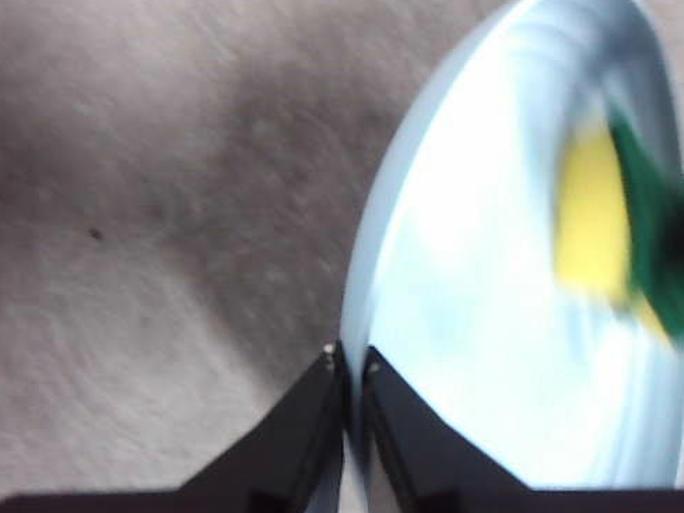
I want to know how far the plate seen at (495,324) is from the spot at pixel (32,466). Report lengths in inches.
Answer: 5.5 inches
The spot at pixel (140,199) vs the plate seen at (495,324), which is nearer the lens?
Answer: the plate seen at (495,324)
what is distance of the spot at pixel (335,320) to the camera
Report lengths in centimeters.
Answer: 23.5 centimeters
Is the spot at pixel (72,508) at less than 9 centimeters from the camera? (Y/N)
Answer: Y
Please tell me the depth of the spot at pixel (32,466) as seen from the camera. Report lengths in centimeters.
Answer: 18.8 centimeters
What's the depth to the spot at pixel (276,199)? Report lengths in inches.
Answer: 9.0 inches
